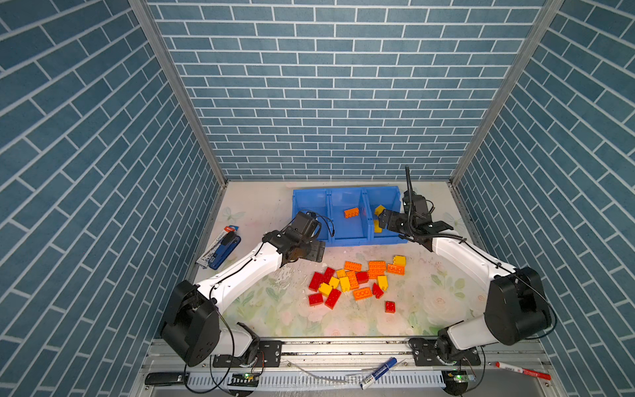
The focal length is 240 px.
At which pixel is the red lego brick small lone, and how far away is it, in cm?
(389, 307), 83.6 cm
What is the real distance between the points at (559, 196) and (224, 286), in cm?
91.7
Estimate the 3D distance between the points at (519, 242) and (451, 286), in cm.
27.9
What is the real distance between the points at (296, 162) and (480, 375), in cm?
104.4
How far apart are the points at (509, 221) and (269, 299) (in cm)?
92.7
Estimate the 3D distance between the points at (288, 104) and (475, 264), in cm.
83.4
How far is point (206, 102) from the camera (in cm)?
95.4
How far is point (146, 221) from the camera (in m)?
0.753
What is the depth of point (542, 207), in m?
0.768
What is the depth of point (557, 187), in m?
0.715
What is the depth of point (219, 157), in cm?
118.1
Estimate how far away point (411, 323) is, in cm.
82.4
